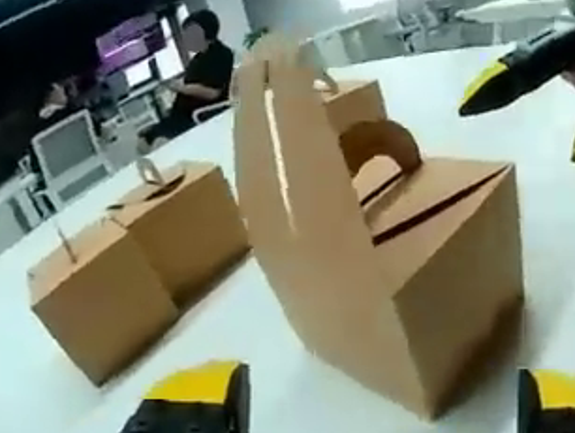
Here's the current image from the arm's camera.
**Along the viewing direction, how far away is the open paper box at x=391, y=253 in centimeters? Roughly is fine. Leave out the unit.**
14

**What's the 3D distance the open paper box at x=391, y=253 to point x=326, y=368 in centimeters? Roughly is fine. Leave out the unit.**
10

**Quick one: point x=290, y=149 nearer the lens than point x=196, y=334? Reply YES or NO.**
YES

